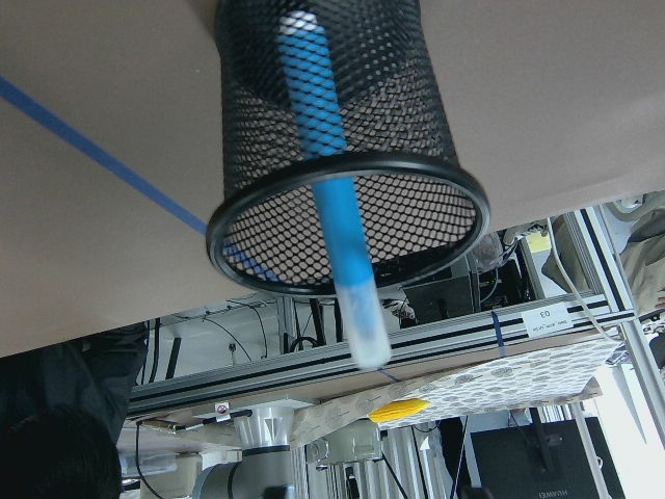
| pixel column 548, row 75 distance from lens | 23 cm |
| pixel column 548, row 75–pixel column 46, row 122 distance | 24 cm |
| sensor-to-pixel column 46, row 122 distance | 22 cm |
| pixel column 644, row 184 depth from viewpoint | 34 cm |
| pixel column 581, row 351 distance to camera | 105 cm |
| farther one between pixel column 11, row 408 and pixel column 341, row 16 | pixel column 11, row 408 |
